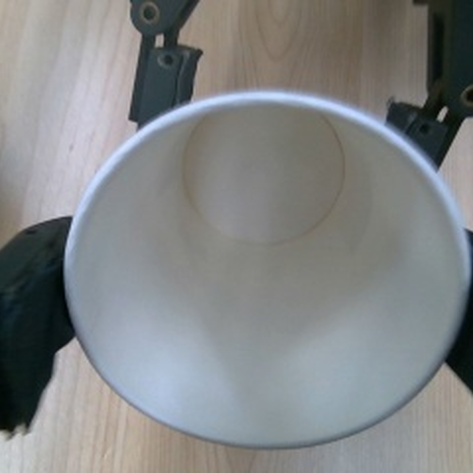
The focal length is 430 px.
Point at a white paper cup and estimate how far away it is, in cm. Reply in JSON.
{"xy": [269, 267], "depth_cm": 13.3}
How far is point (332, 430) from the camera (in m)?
0.084
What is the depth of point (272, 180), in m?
0.135
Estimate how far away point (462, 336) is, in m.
0.079
